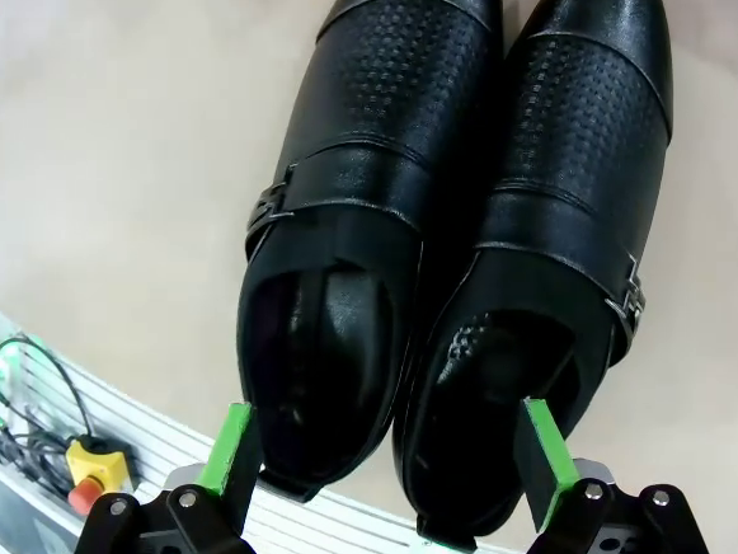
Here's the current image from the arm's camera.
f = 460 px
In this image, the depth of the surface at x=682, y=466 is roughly 22 cm.
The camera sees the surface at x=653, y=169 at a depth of 15 cm.
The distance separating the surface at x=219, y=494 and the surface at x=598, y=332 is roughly 12 cm.
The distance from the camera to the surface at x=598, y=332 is 13 cm.
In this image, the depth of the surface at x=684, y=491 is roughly 22 cm.
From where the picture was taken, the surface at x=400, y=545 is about 45 cm away.
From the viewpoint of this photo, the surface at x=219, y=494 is 9 cm away.
